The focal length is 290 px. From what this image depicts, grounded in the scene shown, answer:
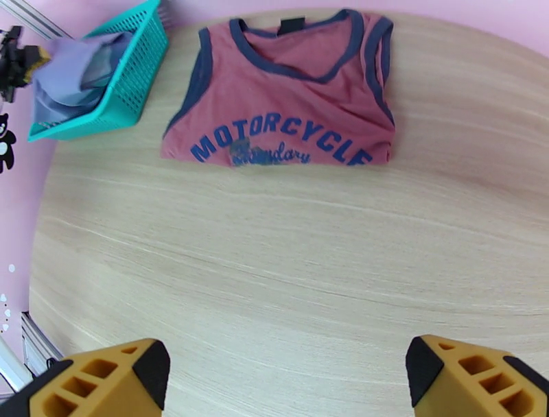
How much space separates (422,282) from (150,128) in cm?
43.5

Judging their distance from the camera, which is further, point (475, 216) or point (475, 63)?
point (475, 63)

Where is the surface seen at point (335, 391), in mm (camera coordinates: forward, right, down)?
(267, 57, 192)

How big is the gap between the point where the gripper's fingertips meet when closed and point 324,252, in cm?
21.6

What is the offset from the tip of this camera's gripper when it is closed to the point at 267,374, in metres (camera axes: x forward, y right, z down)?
(0.201, -0.020, 0.131)

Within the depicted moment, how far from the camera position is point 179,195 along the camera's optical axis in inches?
14.45

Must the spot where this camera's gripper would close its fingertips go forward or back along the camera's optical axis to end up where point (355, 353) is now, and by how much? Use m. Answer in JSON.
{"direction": "forward", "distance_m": 0.182}

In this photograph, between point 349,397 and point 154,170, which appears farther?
point 154,170

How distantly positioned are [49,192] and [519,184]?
85.4cm

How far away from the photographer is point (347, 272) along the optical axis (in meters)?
0.292

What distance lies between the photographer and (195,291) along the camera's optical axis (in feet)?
1.096

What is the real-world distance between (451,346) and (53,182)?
0.716 metres

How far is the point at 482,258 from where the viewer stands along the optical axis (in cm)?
25.3

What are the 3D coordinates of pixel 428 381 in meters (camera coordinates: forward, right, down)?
(0.072, 0.047, 0.053)

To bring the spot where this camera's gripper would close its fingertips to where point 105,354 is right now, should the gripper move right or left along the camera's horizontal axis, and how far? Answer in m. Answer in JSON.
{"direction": "left", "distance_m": 0.059}

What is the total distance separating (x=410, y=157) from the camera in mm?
295

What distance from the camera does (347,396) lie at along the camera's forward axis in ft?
0.862

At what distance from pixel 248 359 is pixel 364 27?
43.6cm

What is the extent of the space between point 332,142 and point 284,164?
0.068 metres

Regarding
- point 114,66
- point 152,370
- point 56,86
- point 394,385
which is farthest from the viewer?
point 114,66

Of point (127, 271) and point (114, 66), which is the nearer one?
point (127, 271)

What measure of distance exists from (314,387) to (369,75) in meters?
0.355

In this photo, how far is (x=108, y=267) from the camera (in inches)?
15.10

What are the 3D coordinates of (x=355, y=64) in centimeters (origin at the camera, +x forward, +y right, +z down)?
(30.7, 8.8, -18.3)

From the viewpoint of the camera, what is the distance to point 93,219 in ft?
1.356

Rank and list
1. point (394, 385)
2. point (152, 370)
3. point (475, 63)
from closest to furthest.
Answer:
point (152, 370) < point (394, 385) < point (475, 63)

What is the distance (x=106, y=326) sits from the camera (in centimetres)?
36.6
